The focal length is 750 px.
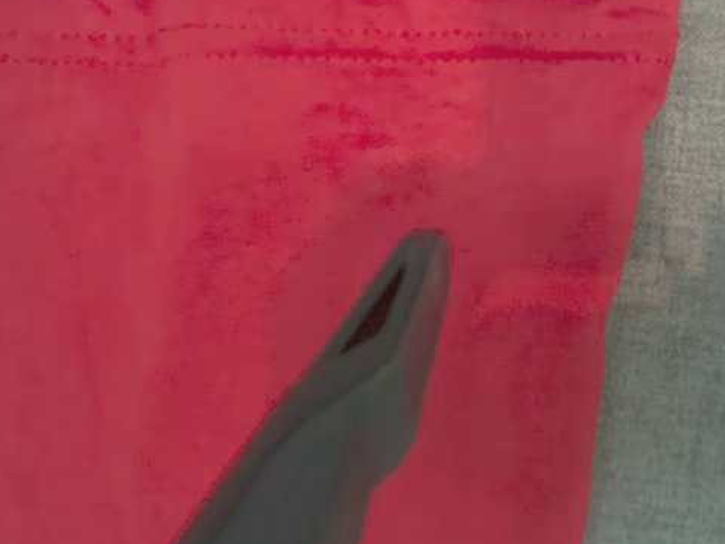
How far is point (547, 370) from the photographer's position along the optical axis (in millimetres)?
144

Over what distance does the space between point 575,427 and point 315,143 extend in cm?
7.6

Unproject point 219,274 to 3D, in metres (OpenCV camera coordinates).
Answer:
(-0.026, 0.000, 0.157)

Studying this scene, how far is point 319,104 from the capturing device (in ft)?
0.49

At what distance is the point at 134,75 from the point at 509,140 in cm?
7.5

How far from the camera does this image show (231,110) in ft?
0.51

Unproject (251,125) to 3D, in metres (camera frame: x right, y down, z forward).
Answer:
(-0.021, -0.029, 0.154)

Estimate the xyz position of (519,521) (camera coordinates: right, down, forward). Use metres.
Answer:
(0.031, 0.049, 0.148)

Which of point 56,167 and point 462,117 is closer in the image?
point 462,117

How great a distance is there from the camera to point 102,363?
6.42 inches

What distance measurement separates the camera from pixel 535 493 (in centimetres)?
14.7

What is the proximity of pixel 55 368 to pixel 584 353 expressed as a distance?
0.10 meters

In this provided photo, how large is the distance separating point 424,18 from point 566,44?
2.8cm

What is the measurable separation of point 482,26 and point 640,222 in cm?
4.9

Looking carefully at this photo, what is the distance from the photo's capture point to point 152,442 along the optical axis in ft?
0.52

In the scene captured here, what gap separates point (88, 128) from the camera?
162mm

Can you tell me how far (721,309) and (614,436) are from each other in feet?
0.11

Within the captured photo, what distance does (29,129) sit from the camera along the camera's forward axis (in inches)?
6.51

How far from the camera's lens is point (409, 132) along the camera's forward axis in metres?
0.15

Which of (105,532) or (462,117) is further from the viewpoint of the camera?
(105,532)
